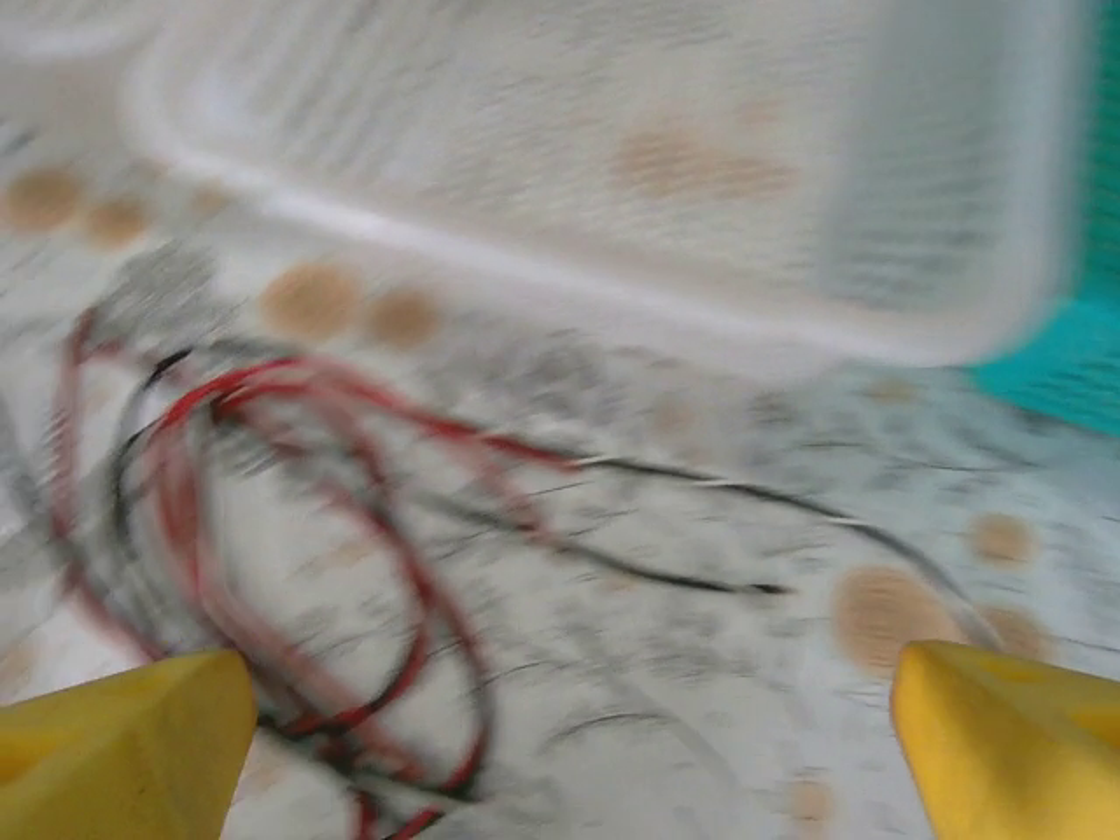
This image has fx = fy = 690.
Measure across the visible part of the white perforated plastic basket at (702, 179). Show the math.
True span ≈ 22.5 cm
Opposite edges: (228, 186), (1068, 186)
Span in pixels = 1068 − 228 = 840 px
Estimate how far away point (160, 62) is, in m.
0.207
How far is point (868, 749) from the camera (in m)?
0.224
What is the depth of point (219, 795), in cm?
8.6
